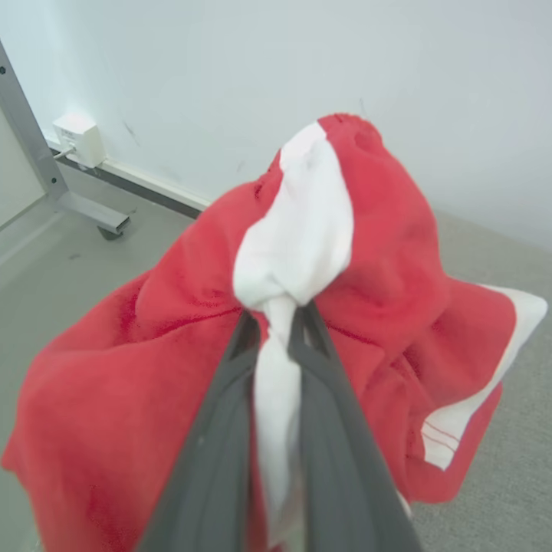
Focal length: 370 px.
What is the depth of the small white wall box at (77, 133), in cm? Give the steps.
True span ≈ 11.7 cm
Edge pixels: (71, 112), (88, 167)
Span in the image = √((88 - 71)² + (167 - 112)²) = 58 px
Distance from the camera = focal length × true span / span in the image = 370 × 11.7 / 58 = 74.6 cm
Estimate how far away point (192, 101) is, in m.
0.614
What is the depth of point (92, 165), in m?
0.837
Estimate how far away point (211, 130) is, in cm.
63.4
